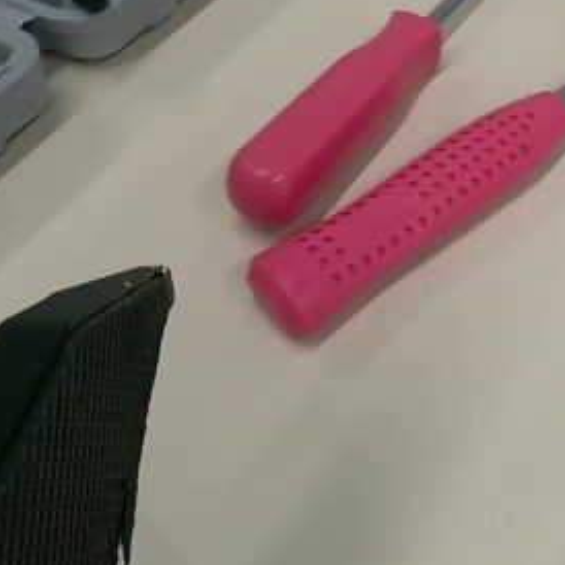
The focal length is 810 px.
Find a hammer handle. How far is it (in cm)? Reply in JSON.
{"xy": [310, 277], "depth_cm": 18.6}
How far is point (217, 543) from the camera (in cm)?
15.6
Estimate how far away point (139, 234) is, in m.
0.204
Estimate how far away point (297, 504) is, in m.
0.161
